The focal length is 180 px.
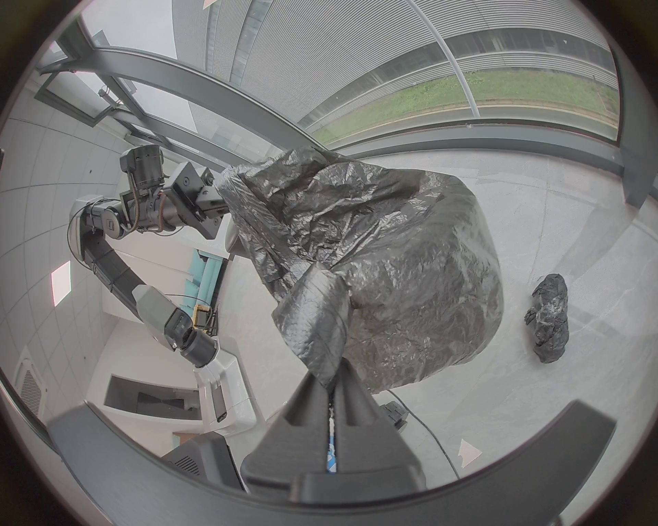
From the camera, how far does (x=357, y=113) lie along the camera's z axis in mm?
630

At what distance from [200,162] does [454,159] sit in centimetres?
378.4

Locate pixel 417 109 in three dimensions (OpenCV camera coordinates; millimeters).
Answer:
(323, -558, 468)

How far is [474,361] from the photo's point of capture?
30.4 centimetres

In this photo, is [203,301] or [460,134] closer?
[460,134]

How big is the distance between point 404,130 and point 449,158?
255mm

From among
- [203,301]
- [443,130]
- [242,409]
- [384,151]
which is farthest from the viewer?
[203,301]

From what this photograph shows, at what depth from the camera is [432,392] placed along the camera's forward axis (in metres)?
0.35

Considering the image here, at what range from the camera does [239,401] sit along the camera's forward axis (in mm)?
273

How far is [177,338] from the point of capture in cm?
30.8

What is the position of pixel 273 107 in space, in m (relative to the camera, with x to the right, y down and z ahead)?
(-0.306, -0.886, 0.770)

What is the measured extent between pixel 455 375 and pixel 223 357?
572 millimetres

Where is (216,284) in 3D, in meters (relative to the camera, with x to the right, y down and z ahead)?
(-2.437, 0.450, 3.464)

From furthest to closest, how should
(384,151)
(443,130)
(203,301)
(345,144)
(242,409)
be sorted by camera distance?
(203,301) → (345,144) → (384,151) → (443,130) → (242,409)

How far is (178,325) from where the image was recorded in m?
0.32

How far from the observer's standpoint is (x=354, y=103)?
57.6 centimetres

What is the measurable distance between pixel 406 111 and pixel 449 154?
231mm

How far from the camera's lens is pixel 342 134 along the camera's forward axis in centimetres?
83.0

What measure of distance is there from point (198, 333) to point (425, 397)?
23.77 inches

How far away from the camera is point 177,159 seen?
2365 mm

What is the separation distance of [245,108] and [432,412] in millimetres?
1499

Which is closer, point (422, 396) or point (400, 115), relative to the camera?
point (422, 396)

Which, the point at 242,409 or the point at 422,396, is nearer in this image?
the point at 242,409
